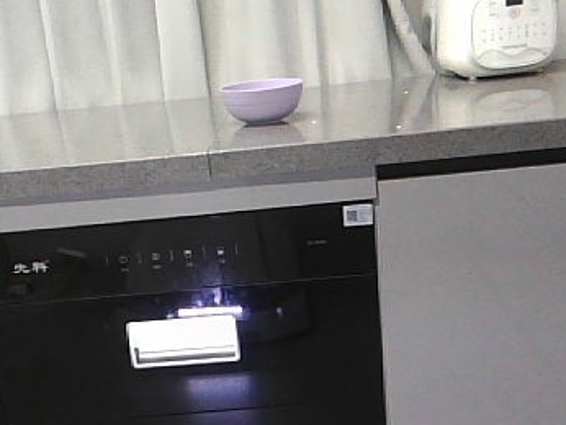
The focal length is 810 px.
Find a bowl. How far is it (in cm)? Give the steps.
Location: (260, 102)
Opposite edges: (223, 101), (298, 101)
Span in the image = 298 − 223 = 75 px
Physical span ≈ 12.0 cm
Depth = focal length × physical span ÷ span in the image = 810 × 12.0 ÷ 75 = 129.6 cm
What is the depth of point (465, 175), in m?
1.117
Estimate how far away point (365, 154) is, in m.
1.104
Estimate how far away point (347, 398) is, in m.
1.252
